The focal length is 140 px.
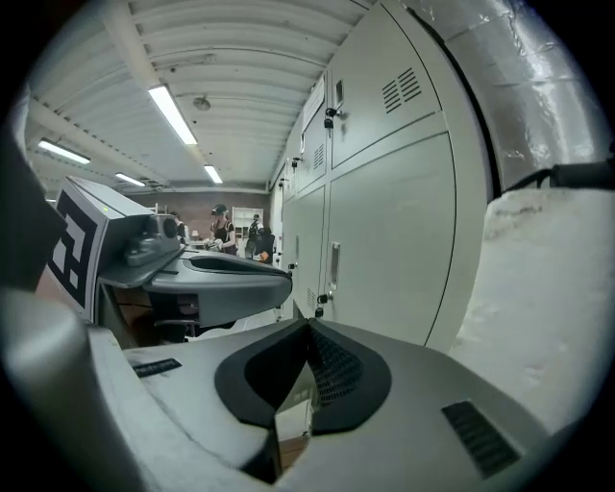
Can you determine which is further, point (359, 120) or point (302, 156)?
point (302, 156)

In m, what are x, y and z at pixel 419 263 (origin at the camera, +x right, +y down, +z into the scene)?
(0.128, 0.021, 0.142)

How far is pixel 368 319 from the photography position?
0.216 metres

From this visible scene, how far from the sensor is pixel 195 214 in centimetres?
392.2

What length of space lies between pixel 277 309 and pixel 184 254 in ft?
6.134

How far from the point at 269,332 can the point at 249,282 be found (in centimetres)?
3.6

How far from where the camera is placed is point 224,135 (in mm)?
1904

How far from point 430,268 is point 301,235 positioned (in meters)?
0.448

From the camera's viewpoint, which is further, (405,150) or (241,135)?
(241,135)

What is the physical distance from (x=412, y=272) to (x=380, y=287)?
0.060 m

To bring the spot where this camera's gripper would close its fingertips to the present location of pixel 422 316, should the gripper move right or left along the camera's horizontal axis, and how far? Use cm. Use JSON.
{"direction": "right", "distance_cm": 13.9}

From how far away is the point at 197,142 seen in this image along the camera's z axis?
1.559 metres

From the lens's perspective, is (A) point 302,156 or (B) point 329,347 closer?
(B) point 329,347

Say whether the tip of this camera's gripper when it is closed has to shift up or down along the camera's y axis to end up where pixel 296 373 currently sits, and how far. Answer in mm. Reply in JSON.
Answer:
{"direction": "down", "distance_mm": 39}

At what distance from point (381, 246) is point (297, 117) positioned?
2372mm

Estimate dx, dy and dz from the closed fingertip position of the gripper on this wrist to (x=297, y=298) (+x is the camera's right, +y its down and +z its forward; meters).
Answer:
(-0.037, 0.172, 0.487)

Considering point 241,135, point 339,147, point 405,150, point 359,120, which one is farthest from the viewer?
point 241,135

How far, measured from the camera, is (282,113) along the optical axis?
1.590m

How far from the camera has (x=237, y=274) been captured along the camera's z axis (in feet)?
0.327

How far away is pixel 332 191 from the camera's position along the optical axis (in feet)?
1.065

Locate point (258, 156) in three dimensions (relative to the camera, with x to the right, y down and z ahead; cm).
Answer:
(-107.4, -193.0, 276.0)

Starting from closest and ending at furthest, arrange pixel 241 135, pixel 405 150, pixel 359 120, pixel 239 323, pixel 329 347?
pixel 329 347 → pixel 405 150 → pixel 359 120 → pixel 239 323 → pixel 241 135

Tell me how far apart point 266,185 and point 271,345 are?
5.018 metres

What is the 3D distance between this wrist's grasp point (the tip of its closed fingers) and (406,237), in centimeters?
15.2

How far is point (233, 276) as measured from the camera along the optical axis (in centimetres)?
9.5

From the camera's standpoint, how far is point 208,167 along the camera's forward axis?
2.480 metres

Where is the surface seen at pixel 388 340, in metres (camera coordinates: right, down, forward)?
(0.044, 0.051, 0.064)
